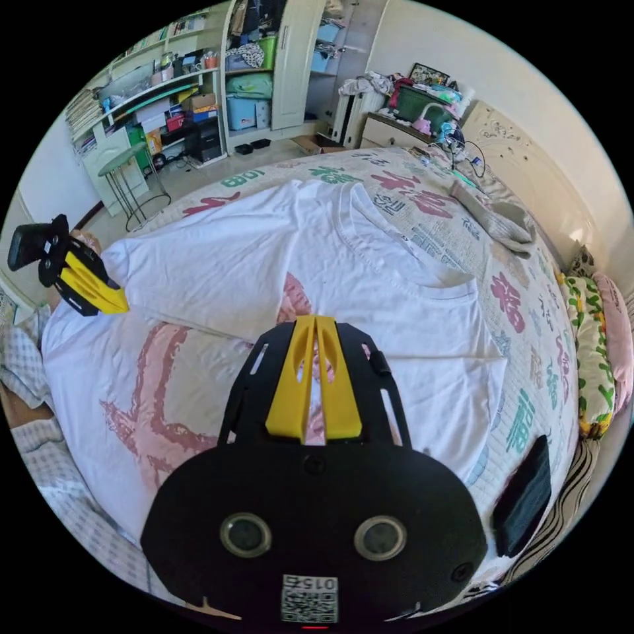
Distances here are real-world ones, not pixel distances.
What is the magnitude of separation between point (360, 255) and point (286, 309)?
103 millimetres

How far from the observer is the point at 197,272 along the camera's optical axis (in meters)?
0.167

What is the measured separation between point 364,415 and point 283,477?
0.117 ft

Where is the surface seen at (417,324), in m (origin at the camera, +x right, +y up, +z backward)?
(0.102, -0.002, -0.176)

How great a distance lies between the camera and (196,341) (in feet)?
0.462

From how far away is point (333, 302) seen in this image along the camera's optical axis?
0.171 meters

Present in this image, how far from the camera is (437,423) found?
140mm

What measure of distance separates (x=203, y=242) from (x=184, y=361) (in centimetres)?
13.8

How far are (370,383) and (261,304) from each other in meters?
0.121

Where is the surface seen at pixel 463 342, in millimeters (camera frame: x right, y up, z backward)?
(173, -23, -180)

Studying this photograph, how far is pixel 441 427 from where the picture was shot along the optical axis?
0.457 feet

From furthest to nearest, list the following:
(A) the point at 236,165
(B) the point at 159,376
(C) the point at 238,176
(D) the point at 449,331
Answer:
(A) the point at 236,165, (C) the point at 238,176, (D) the point at 449,331, (B) the point at 159,376

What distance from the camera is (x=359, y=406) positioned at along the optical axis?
0.065 meters

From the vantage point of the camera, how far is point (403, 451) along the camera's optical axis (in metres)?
0.046

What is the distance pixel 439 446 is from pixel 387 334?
12.5cm

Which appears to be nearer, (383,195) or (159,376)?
(159,376)

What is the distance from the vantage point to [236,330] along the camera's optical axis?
0.490ft

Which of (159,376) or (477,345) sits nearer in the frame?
(159,376)

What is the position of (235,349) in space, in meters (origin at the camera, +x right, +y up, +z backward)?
(-0.068, -0.021, -0.144)

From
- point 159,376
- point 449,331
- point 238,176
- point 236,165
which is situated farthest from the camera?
point 236,165

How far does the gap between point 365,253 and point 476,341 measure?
17.8cm

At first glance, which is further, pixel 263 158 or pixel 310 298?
pixel 263 158

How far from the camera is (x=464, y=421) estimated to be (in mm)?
143
